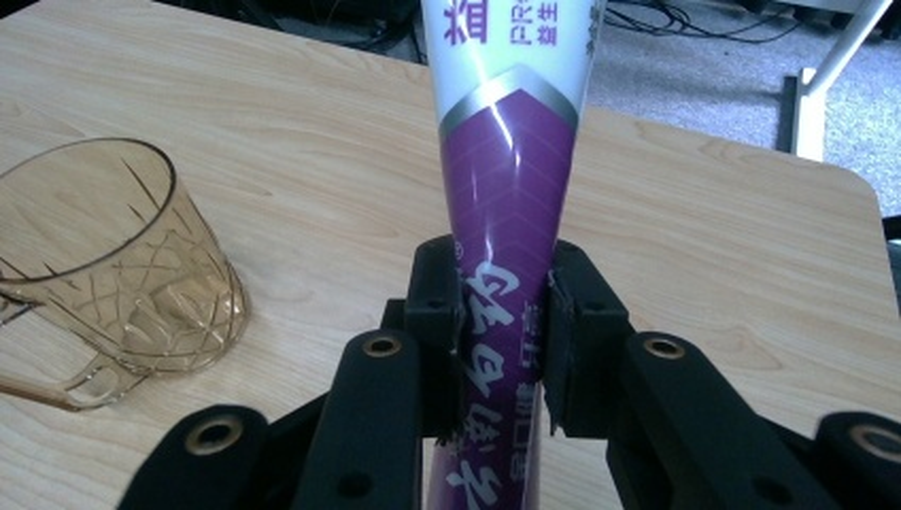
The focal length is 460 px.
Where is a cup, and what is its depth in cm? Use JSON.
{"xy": [117, 268], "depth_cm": 17.0}
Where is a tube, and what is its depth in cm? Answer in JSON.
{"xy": [511, 47], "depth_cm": 7.7}
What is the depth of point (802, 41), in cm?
157.3
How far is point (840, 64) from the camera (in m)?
1.28
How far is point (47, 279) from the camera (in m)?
0.16
